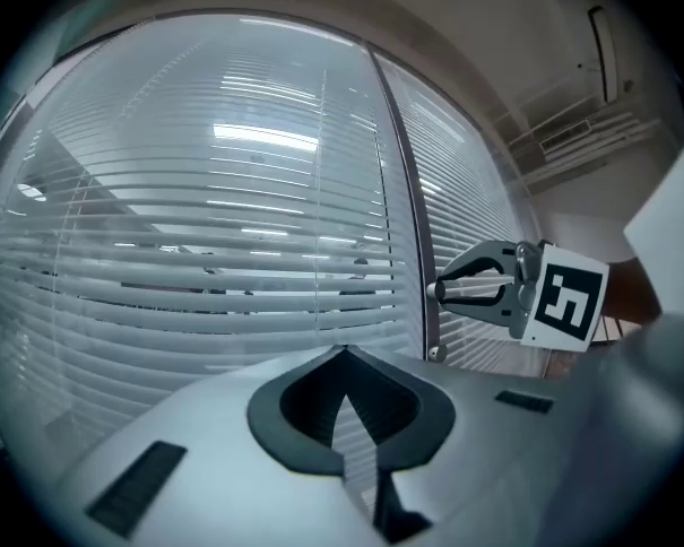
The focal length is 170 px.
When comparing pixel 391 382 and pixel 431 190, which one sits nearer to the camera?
pixel 391 382

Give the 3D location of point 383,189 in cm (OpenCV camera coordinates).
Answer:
(7.1, -14.3, 26.7)

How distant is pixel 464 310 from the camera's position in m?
0.195

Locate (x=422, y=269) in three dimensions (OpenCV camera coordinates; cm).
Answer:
(12.7, -0.6, 25.6)

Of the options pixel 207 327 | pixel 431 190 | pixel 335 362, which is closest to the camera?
pixel 335 362

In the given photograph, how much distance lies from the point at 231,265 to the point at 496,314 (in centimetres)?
30.9

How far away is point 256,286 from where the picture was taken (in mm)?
175

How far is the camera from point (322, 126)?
0.237 metres

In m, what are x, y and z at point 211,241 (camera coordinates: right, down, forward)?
(-0.142, -0.034, 0.159)

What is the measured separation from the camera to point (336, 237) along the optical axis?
22.2 cm

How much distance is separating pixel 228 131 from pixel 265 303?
24.6cm

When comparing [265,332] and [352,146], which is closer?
[265,332]

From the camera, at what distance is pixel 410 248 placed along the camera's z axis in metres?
0.267

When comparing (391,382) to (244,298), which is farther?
(244,298)

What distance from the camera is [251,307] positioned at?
17.0 cm

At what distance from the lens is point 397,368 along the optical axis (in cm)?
7.5

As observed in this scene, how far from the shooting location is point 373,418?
0.081m

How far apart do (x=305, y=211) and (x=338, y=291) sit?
11.0 cm

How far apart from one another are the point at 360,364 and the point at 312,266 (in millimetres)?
138

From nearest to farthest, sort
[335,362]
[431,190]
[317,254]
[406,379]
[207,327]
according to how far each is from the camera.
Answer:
[406,379] < [335,362] < [207,327] < [317,254] < [431,190]

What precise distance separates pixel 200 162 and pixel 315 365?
0.261 meters

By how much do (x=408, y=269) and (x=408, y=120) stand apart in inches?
17.44

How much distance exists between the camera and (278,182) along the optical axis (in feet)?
0.648
